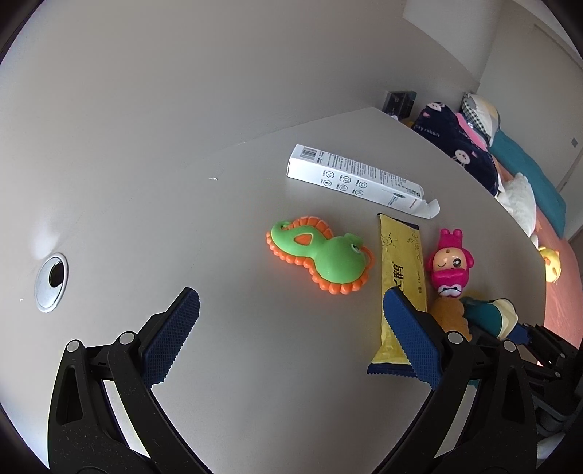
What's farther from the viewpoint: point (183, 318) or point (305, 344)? point (305, 344)
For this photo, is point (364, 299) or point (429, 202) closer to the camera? point (364, 299)
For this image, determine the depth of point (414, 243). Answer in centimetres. 18.2
